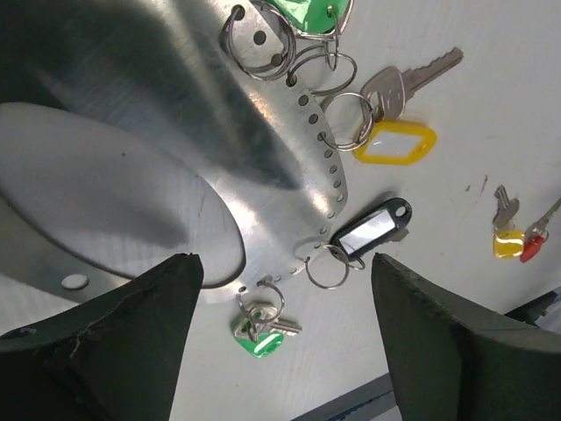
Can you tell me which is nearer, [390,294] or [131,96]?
[131,96]

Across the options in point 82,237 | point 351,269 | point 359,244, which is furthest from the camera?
point 351,269

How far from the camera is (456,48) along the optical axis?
0.14 metres

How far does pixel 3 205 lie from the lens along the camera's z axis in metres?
0.10

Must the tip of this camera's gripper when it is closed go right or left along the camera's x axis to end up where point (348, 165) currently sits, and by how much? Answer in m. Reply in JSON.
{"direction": "right", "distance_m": 0.026}

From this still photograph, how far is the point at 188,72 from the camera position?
9.7 cm

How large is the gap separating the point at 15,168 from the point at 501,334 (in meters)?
0.11

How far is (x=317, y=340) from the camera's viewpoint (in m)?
0.26

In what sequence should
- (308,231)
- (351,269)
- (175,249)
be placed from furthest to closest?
(351,269) > (308,231) > (175,249)

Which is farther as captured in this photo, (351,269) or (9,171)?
(351,269)

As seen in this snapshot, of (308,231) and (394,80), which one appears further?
(308,231)

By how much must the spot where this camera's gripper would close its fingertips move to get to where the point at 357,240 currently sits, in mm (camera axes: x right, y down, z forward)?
(37, -5, 40)

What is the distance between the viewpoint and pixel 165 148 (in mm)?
108

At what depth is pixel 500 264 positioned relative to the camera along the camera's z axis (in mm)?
365

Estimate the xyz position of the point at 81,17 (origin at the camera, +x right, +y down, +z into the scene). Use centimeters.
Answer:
(-4.1, -4.0, 7.9)

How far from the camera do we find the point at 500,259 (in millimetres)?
346

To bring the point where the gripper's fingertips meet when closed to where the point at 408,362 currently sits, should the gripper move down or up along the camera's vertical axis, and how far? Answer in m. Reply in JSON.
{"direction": "down", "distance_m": 0.022}

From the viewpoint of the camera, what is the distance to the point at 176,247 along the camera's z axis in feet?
0.45

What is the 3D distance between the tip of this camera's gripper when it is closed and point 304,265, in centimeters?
4.0

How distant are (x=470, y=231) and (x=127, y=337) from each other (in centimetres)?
24.8

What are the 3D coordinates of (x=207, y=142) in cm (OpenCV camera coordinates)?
(-2.2, -2.0, 11.3)

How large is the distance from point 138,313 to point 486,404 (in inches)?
3.01

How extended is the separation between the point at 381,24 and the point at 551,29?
9.6 cm

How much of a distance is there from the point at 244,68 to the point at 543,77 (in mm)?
159

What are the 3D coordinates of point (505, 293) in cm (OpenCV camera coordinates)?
(28.1, 10.4, 46.7)

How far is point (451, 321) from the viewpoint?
0.08m

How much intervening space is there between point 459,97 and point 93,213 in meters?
0.15
